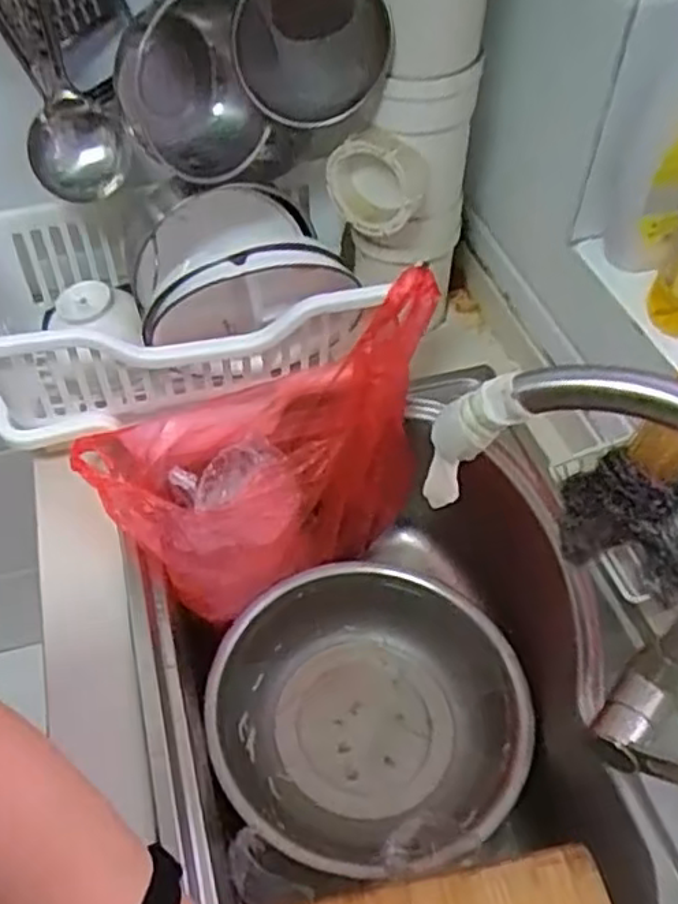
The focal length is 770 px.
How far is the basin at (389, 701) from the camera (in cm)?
78.6
